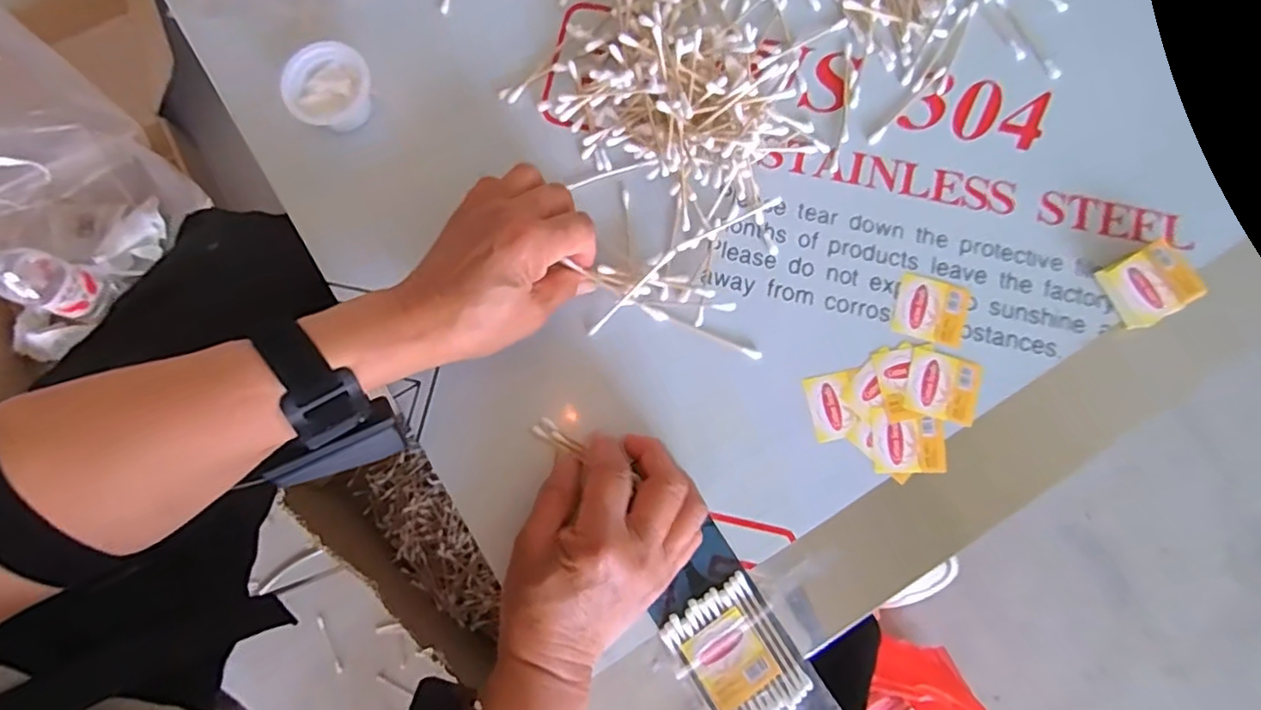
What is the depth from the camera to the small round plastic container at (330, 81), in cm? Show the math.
Edges: (279, 85), (371, 85)
Real size parallel to the image plane ~ 5.9 cm
Size in the image = 371 - 279 = 92 px
Focal length ~ 630 px
Depth = focal length * real size / size in the image = 630 * 5.9 / 92 = 40.4 cm
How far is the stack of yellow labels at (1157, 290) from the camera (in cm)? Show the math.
Edges: (1112, 306), (1190, 264)
Real size parallel to the image plane ~ 5.5 cm
Size in the image = sqrt((1190 - 1112)**2 + (306 - 264)**2) = 89 px
Depth = focal length * real size / size in the image = 630 * 5.5 / 89 = 38.9 cm
